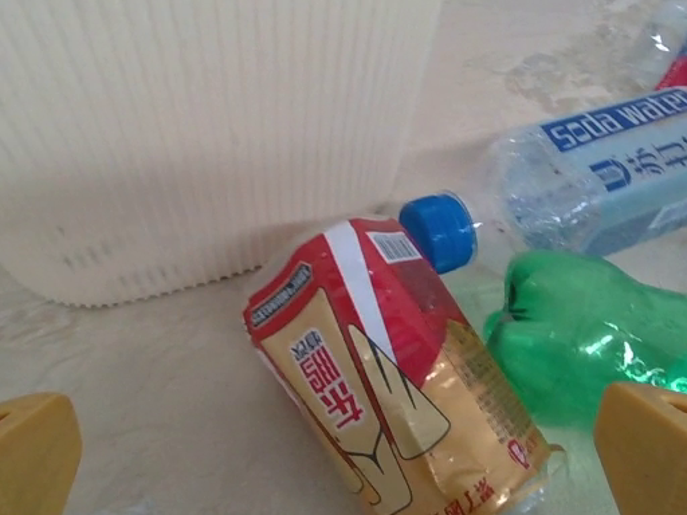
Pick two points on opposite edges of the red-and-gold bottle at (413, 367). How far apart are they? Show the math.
Actual size ≈ 5.6 cm
Edges: (320, 434), (471, 327)
Size in the image = sqrt((471 - 320)^2 + (434 - 327)^2) = 185 px
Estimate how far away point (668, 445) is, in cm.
7.4
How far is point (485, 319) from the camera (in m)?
0.221
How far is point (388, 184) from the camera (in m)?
0.244
